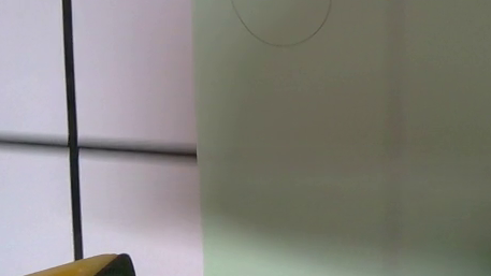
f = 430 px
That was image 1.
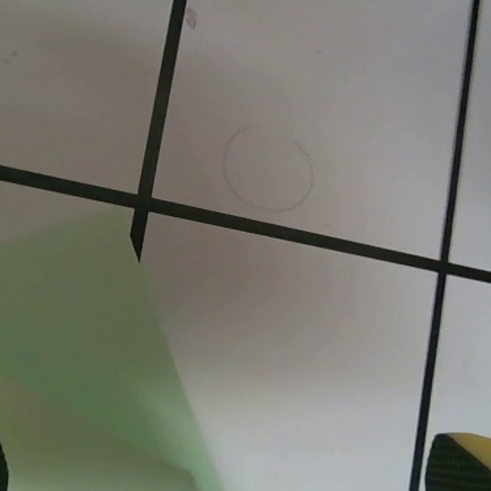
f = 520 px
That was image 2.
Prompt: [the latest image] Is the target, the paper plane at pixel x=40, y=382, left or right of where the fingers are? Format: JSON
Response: {"estimate": "left"}

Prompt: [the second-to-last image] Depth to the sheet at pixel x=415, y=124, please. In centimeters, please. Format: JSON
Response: {"estimate_cm": 9.8}

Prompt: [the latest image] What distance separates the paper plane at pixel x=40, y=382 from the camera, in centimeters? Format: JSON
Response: {"estimate_cm": 13.5}

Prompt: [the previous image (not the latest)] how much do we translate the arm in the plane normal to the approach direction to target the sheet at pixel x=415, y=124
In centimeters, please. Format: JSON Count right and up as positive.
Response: {"right_cm": 2.3, "up_cm": 2.7}

